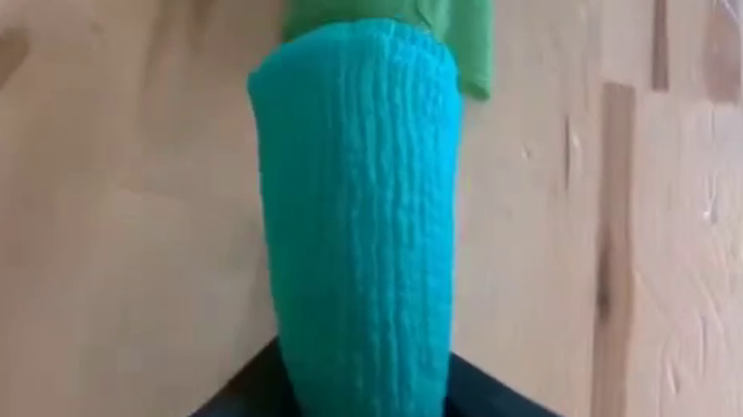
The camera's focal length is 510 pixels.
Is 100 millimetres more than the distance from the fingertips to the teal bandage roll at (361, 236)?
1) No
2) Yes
2
